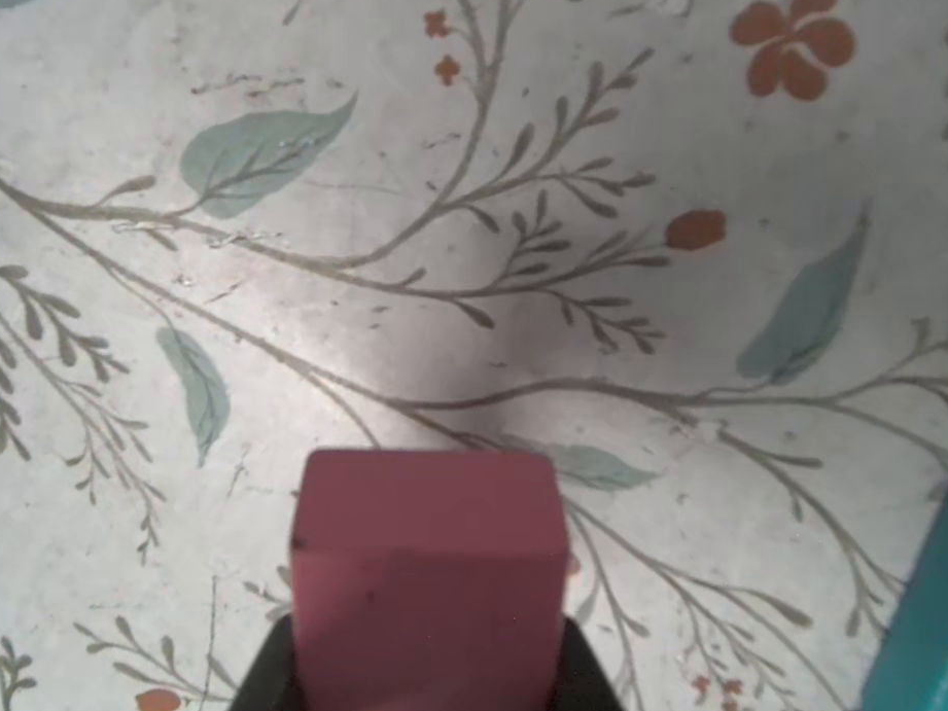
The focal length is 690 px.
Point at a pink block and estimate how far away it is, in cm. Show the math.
Pixel: (426, 537)
Endpoints: (296, 670), (555, 670)
Size in pixels = 555 − 296 = 259 px
Physical size ≈ 3.0 cm
Distance = focal length × physical size ÷ size in pixels = 690 × 3.0 ÷ 259 = 8.0 cm
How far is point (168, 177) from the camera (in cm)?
11.5
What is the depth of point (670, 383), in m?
0.120
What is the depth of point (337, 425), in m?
0.128
